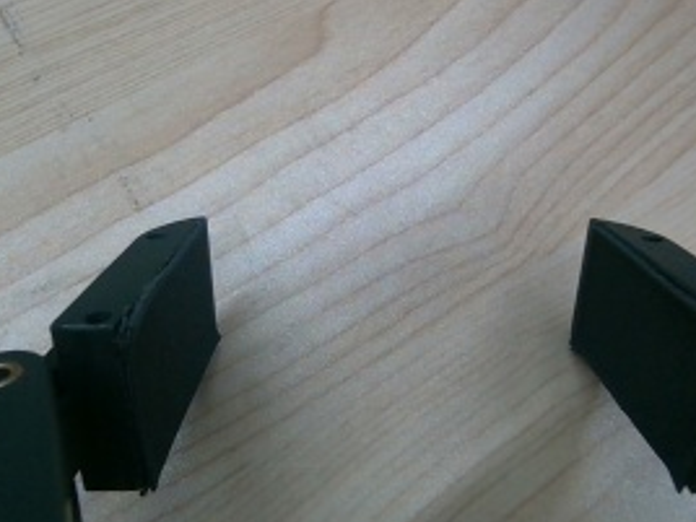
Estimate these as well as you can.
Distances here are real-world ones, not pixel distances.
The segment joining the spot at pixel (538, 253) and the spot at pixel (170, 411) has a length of 7.8 cm.
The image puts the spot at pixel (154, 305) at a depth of 7.2 cm.
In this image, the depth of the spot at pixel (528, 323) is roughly 11.0 cm.
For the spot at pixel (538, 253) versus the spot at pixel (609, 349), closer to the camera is the spot at pixel (609, 349).
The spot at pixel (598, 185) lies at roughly 12.4 cm from the camera.
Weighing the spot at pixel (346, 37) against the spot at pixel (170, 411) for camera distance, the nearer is the spot at pixel (170, 411).
